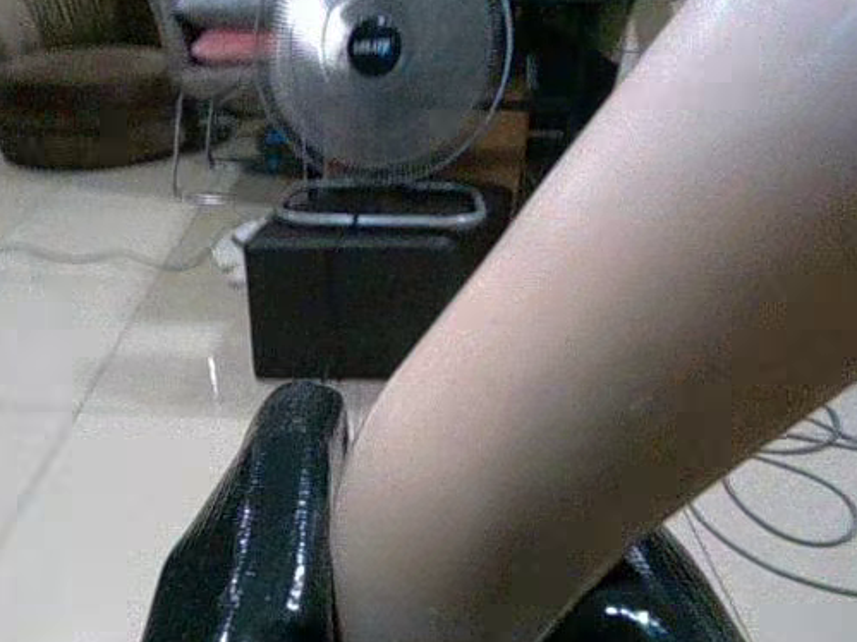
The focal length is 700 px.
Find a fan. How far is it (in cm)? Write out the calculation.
Position in the image: (387, 38)
Endpoints: (258, 86), (504, 86)
Span in pixels = 504 - 258 = 246 px
Real span ≈ 40.2 cm
Depth = focal length · real span / span in pixels = 700 · 40.2 / 246 = 114.4 cm
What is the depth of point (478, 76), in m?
1.10
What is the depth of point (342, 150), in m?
1.16
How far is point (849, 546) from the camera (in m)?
0.96
